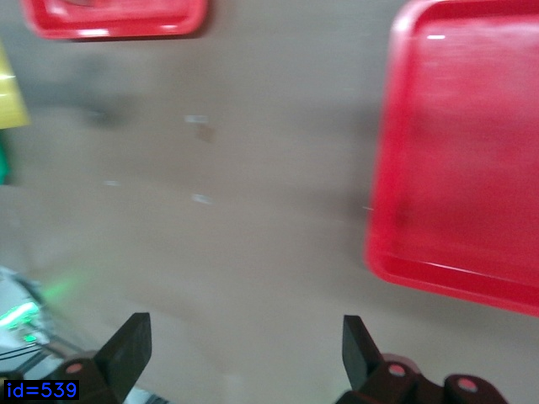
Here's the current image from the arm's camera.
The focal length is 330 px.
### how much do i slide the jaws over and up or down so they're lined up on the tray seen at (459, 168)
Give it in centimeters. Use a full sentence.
To center the tray seen at (459, 168) on the tool axis, the gripper moves 22.8 centimetres right and 7.5 centimetres up.

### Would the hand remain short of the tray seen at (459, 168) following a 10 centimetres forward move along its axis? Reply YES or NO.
YES

